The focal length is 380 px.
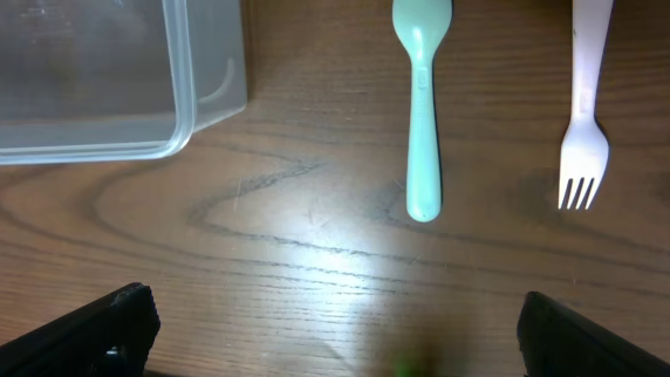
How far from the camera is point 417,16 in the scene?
0.699 feet

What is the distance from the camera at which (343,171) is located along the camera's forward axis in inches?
10.19

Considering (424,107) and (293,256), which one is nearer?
(424,107)

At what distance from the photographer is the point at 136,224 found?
300 mm

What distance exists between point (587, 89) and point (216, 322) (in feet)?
1.022

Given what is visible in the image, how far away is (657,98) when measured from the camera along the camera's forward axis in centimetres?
21.5

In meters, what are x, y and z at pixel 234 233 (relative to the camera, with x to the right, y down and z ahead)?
(-0.076, 0.034, 0.287)

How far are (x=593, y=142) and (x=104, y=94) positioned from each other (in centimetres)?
32.4

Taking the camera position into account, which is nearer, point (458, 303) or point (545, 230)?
point (545, 230)

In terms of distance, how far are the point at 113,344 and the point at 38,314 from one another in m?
0.362

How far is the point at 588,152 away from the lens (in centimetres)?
22.2

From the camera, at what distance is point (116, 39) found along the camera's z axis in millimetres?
257

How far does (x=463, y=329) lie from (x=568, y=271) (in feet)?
0.270

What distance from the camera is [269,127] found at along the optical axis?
25.8 centimetres

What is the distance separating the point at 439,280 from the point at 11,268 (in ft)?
1.217

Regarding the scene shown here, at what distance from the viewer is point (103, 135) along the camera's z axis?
11.06 inches

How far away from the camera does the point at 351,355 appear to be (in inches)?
11.89

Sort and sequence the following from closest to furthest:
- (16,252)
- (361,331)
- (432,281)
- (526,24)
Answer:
(526,24) < (432,281) < (361,331) < (16,252)

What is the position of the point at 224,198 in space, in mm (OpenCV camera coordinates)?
(-82, 7, 280)

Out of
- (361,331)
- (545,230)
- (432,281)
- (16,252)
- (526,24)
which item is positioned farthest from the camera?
(16,252)

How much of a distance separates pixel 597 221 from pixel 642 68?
0.093 meters

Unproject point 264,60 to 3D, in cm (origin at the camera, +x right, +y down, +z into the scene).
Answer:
(-4.6, -8.4, 24.6)

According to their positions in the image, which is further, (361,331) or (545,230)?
(361,331)
